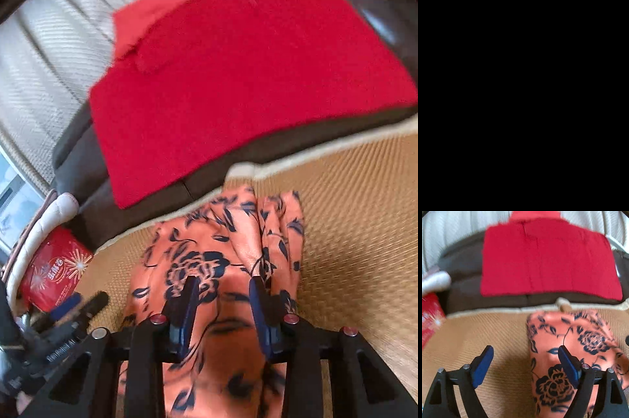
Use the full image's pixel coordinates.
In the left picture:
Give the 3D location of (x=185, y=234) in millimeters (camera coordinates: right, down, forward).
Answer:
(-31, 32, 257)

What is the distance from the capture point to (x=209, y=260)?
202mm

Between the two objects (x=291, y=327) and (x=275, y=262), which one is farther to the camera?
(x=275, y=262)

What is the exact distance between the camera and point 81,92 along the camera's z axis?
26.09 inches

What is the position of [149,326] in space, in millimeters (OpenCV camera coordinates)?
(-26, 49, 72)

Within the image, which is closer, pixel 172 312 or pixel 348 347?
pixel 348 347

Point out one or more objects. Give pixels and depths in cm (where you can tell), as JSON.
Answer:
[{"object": "red snack packet", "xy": [55, 269], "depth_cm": 52.7}, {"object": "pale cushion", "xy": [51, 213]}]

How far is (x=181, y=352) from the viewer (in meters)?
0.065

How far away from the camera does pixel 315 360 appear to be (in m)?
0.047

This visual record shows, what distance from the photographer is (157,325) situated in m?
0.073

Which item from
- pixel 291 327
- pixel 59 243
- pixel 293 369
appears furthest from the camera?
pixel 59 243

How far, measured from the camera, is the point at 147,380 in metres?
0.044

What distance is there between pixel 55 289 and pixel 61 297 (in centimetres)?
3.4

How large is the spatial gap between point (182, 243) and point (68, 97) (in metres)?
0.957

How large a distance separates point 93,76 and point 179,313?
975 mm

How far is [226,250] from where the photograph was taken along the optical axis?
0.670 ft

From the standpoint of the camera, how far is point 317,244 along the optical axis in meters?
0.214

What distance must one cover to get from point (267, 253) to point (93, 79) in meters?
0.952
